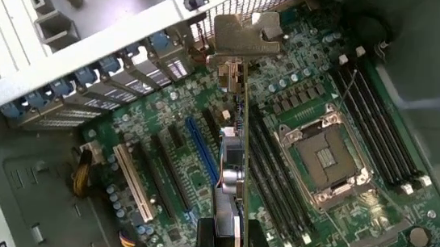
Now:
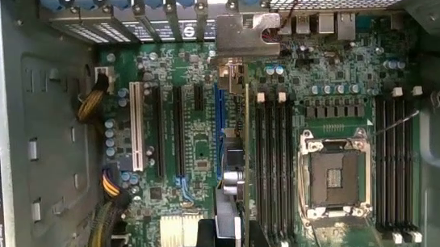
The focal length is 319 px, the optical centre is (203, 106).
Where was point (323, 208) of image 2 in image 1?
[328, 189]
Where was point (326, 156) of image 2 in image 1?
[309, 141]
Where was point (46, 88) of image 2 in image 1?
[36, 180]
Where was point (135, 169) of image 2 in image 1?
[146, 219]
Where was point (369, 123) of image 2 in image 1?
[334, 95]
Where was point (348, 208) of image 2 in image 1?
[351, 179]
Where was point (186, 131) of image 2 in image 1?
[178, 170]
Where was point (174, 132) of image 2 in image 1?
[168, 174]
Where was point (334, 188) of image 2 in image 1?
[330, 166]
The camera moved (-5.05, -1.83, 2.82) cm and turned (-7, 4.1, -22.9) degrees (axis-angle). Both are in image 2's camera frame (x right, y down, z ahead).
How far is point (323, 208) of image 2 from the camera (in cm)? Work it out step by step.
Same point in image 1: (328, 189)
Lens distortion: small
With the camera's turn undone = (328, 189) rotated by (7, -4.1, 22.9) degrees = (267, 183)
Shift in x = 267 − 323 = -56 px
Pixels from centre = 267 − 203 = 64 px
Depth = (focal length × move right − pixels from centre × move ahead) ÷ shift = (319 × (-5.05) − 64 × 2.82) ÷ (-56) = (-1610.95 − 180.48) ÷ (-56) = -1791.43 ÷ (-56) = 32.0 cm
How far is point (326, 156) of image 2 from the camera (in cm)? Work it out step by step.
Same point in image 1: (309, 141)
Lens distortion: small
With the camera's turn undone = (309, 141) rotated by (7, -4.1, 22.9) degrees = (270, 135)
Shift in x = 270 − 326 = -56 px
Pixels from centre = 270 − 203 = 67 px
Depth = (focal length × move right − pixels from centre × move ahead) ÷ shift = (319 × (-5.05) − 67 × 2.82) ÷ (-56) = (-1610.95 − 188.94) ÷ (-56) = -1799.89 ÷ (-56) = 32.1 cm
